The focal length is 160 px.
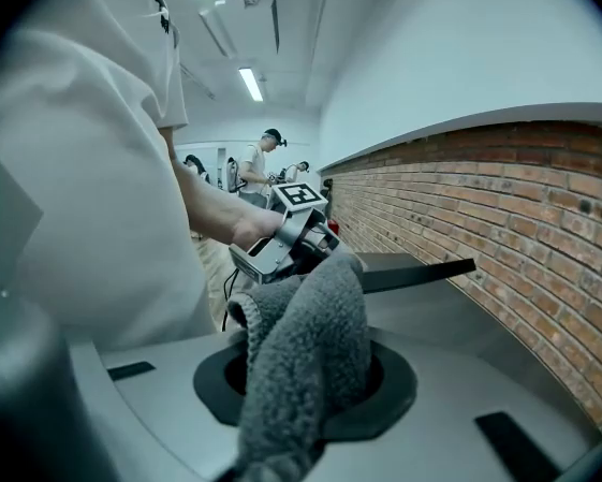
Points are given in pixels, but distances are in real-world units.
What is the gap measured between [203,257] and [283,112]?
3.819m

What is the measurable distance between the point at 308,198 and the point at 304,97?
4314 millimetres

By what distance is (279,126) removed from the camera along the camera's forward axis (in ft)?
11.881

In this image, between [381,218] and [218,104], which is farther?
[218,104]

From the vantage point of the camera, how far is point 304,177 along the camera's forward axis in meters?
4.122

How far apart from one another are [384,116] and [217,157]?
4187mm

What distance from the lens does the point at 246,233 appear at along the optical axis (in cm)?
21.1

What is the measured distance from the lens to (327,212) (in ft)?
10.390

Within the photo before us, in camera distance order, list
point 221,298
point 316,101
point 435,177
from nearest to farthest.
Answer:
point 435,177 < point 221,298 < point 316,101

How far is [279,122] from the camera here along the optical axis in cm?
359.1

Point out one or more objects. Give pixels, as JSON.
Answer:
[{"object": "cloth", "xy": [305, 337]}]

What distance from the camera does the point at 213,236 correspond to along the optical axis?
0.738 ft

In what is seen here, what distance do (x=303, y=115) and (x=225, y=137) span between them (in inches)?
80.44

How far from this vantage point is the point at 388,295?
0.501 m

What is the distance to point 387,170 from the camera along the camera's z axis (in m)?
1.124

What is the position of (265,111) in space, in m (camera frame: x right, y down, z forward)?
(-0.937, -3.259, 3.448)

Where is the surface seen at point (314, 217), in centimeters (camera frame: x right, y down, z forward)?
(1.9, -3.3, 22.6)

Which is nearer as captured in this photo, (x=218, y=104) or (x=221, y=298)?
(x=221, y=298)
